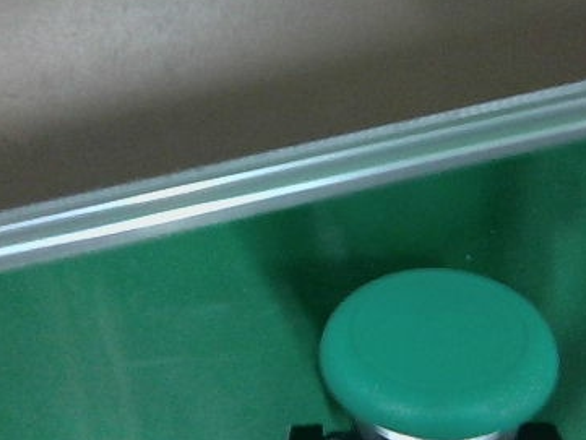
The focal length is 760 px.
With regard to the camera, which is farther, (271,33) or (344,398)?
(271,33)

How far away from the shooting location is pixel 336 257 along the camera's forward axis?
0.15m

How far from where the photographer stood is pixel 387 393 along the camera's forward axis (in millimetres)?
123

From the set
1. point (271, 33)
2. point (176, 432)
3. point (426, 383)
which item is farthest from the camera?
point (271, 33)

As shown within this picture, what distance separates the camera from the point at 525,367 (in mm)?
123

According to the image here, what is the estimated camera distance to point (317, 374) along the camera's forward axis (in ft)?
0.53

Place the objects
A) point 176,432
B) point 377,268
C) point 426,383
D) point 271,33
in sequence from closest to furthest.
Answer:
point 426,383, point 377,268, point 176,432, point 271,33

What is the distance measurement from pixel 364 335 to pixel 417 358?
1.1 centimetres

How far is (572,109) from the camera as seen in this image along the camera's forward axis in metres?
0.14

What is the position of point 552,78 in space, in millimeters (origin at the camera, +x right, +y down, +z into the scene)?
(69, -38, 195)

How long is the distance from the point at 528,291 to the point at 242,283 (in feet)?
0.19

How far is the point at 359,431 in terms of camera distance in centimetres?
13.5

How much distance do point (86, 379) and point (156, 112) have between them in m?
0.08

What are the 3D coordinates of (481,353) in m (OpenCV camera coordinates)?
(0.032, 0.023, 0.126)

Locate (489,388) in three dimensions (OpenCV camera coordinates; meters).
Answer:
(0.032, 0.027, 0.121)

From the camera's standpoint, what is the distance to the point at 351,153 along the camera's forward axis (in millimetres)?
148

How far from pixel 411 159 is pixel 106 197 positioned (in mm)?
66

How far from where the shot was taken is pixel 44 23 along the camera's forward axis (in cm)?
20.2

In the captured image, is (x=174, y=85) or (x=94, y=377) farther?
(x=174, y=85)

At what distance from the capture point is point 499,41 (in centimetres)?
19.2

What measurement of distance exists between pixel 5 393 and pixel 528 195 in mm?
118

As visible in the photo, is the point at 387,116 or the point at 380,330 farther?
the point at 387,116
